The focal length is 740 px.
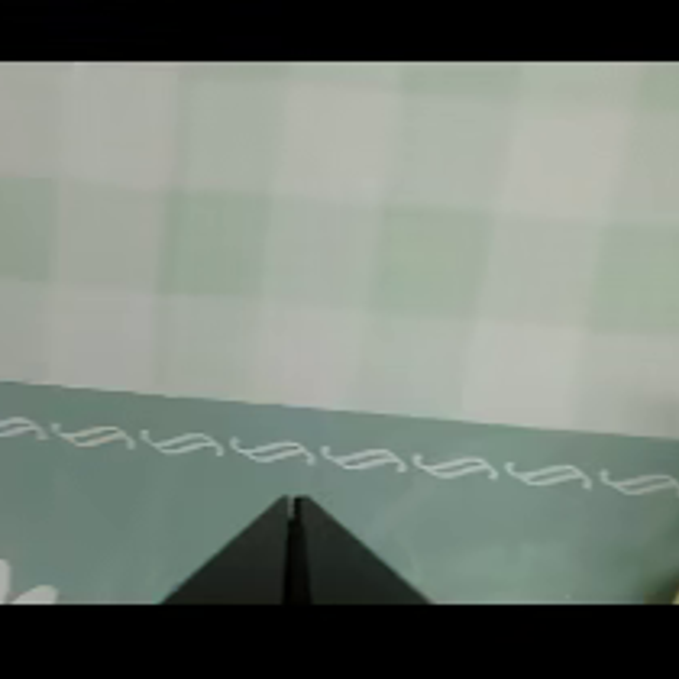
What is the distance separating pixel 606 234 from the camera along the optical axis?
28.8 cm

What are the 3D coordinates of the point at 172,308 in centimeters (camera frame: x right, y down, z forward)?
(-6.6, -1.2, 29.2)

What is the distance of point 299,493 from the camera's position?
1.007ft

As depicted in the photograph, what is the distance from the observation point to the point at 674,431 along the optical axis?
0.30 metres

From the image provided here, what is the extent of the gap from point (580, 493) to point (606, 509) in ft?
0.04

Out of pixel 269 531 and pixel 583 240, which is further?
pixel 583 240

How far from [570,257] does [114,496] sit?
0.21m

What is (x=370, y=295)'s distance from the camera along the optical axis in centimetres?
29.2

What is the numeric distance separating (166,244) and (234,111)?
56mm

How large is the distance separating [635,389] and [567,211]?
0.07 metres

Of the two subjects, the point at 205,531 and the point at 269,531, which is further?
the point at 205,531

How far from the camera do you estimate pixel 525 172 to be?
0.931 feet

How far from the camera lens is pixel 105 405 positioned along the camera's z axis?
0.977ft

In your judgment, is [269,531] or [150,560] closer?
[269,531]

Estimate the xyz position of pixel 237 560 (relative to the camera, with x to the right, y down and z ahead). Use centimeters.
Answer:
(-2.0, 4.5, 14.7)

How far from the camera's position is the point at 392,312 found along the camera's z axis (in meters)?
0.29

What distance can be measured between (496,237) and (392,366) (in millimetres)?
63

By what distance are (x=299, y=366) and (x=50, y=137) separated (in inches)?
5.10

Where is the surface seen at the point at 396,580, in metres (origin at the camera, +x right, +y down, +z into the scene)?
(0.011, 0.046, 0.141)

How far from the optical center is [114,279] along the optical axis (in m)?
0.29

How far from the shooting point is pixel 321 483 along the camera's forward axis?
30.5 centimetres
